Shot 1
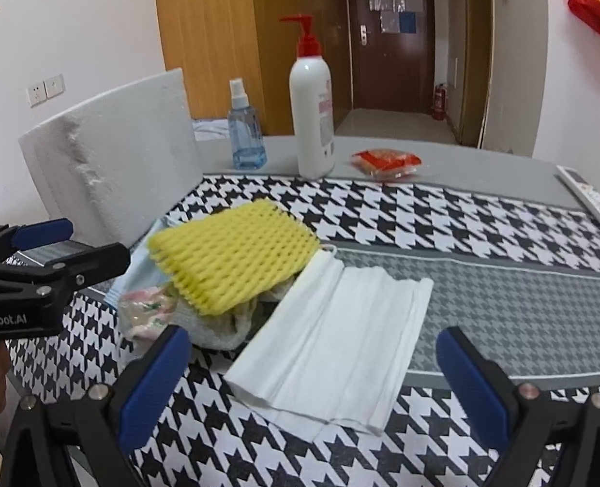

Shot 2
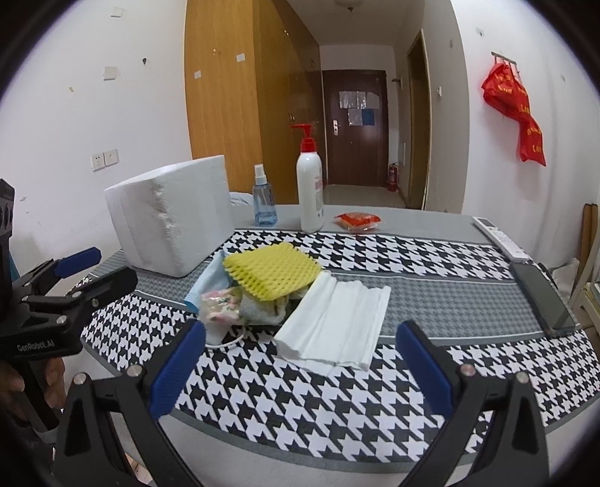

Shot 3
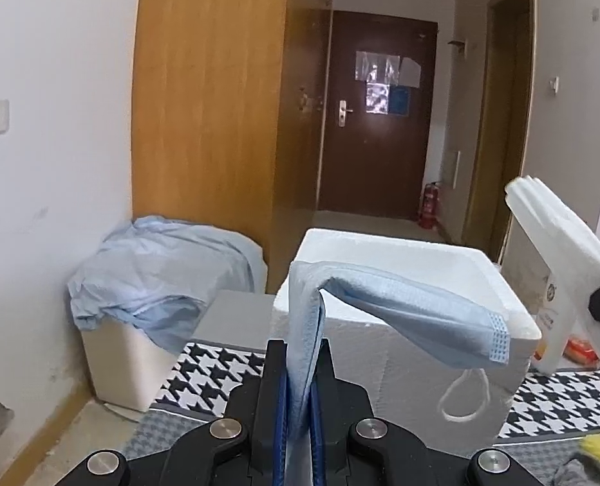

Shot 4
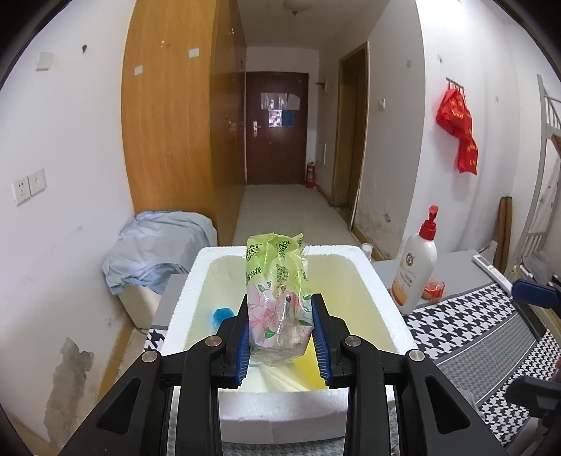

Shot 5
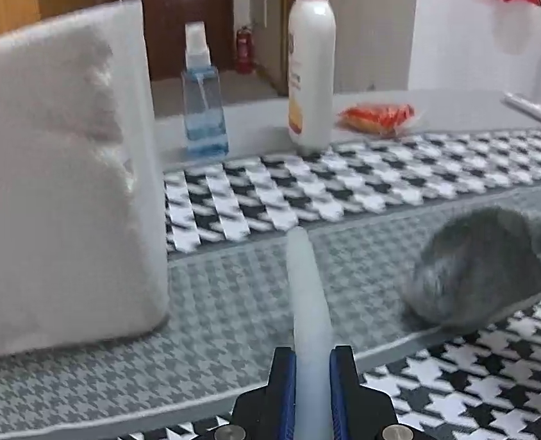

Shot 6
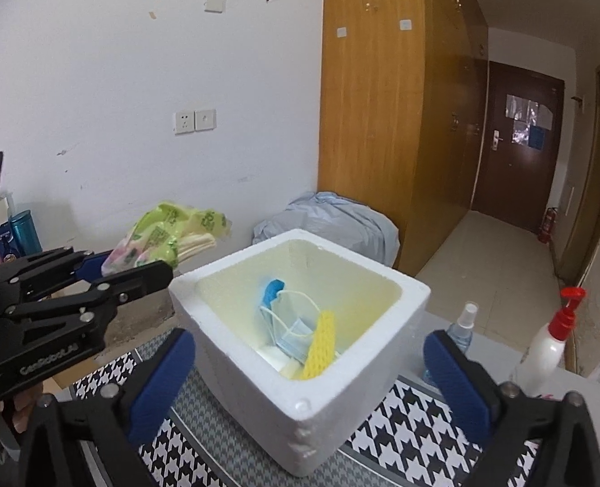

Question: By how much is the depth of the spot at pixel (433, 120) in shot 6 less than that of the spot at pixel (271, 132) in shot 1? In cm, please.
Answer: 26.8

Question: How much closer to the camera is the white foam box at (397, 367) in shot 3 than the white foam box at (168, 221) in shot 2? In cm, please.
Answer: 4.6

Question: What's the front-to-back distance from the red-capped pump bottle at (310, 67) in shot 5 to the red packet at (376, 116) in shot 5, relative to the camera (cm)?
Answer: 7.6

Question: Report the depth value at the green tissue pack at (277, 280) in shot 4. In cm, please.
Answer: 11.1

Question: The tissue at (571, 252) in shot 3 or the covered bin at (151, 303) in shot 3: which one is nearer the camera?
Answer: tissue

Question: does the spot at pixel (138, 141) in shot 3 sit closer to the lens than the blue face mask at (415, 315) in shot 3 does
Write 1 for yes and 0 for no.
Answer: 0

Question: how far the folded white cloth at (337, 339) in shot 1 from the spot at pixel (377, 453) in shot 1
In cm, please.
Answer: 7.4

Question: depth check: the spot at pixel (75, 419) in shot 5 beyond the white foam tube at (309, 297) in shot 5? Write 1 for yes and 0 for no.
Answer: 1

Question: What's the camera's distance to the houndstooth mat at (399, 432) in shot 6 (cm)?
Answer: 24.6

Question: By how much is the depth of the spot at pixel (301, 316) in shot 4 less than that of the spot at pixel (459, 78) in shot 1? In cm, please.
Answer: 212.2

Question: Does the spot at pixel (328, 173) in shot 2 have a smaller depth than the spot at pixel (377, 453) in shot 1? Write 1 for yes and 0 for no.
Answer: 0

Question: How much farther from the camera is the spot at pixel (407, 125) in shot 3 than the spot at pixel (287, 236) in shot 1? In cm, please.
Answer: 348.3

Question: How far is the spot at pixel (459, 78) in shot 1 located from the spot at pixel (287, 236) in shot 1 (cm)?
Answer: 299.2

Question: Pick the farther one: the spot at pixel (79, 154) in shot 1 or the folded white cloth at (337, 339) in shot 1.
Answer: spot at pixel (79, 154) in shot 1

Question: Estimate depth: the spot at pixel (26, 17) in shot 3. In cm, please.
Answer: 73.7

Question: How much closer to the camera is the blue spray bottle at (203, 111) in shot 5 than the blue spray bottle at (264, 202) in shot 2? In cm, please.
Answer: 9.8

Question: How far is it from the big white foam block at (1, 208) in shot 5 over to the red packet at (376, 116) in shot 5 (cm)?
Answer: 36.6

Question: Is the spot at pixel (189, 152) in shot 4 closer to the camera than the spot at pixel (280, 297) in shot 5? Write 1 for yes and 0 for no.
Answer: 0

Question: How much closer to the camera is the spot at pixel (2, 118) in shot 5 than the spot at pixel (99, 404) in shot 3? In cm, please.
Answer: 112.0

